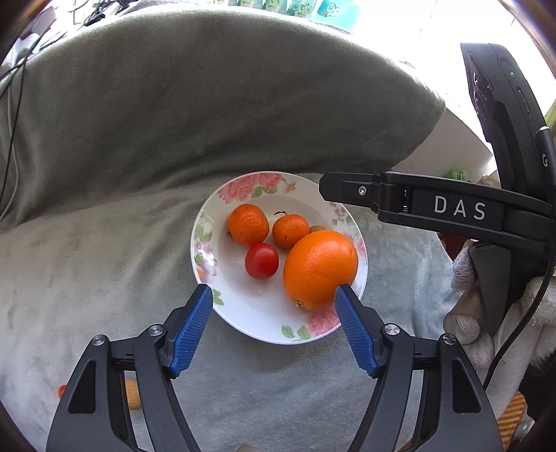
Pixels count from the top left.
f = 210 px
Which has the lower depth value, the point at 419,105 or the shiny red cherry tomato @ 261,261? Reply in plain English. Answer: From the camera's viewpoint, the closer of the point at 419,105 and the shiny red cherry tomato @ 261,261 is the shiny red cherry tomato @ 261,261.
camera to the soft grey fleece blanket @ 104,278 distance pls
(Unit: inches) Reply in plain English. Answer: Looking through the camera, the soft grey fleece blanket @ 104,278 is about 6.3 in away.
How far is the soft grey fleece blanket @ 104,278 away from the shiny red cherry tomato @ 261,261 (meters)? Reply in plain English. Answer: Going straight from the soft grey fleece blanket @ 104,278 to the shiny red cherry tomato @ 261,261 covers 0.160 m.
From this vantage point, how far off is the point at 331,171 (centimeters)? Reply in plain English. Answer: The point at 331,171 is at a depth of 32.2 cm.
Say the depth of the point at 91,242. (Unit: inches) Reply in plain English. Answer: Measured from the camera, the point at 91,242 is 6.6 in away.
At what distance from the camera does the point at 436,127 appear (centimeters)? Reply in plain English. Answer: The depth of the point at 436,127 is 30.6 cm.
